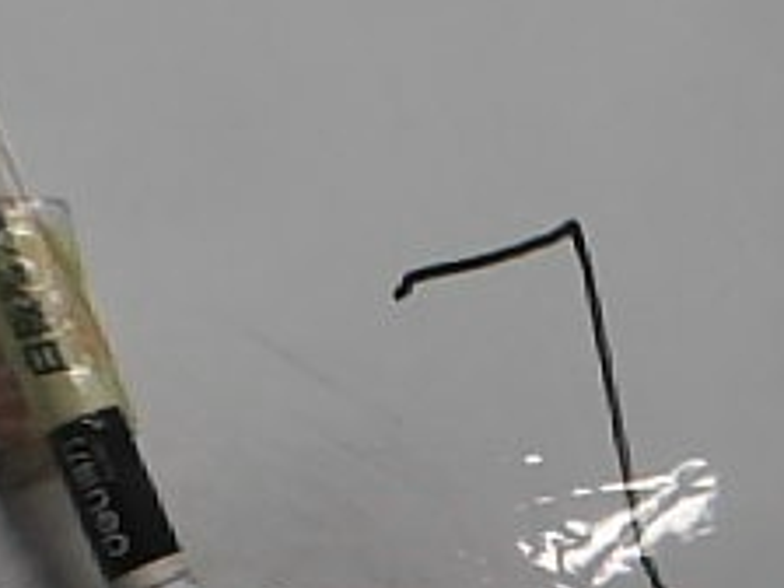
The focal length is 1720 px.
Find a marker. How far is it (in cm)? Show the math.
Pixel: (57, 344)
Edges: (11, 360), (98, 324)
Apparent span = sqrt((98 - 11)^2 + (360 - 324)^2) = 94 px
Actual span: about 1.7 cm
Depth = focal length * actual span / apparent span = 1720 * 1.7 / 94 = 31.1 cm
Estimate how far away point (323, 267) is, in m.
0.356
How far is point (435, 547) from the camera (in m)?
0.349
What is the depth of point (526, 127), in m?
0.392
